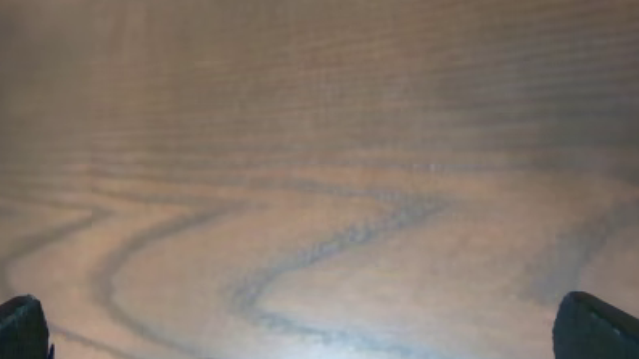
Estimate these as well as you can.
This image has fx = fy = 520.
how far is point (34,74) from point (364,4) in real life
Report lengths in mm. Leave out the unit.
245
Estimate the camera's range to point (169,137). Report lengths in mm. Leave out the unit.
294
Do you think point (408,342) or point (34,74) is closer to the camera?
point (408,342)
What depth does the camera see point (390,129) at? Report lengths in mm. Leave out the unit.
242
